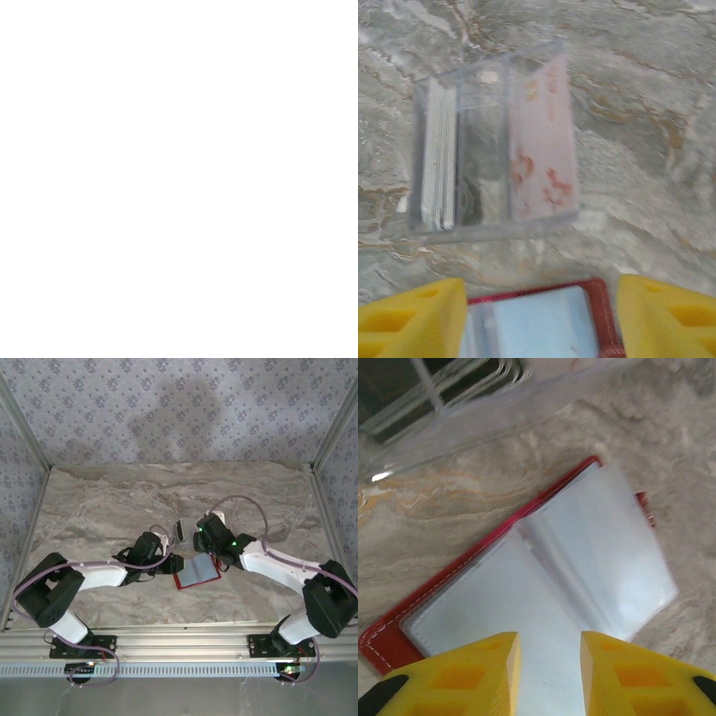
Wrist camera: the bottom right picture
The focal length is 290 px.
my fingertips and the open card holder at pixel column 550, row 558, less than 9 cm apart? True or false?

true

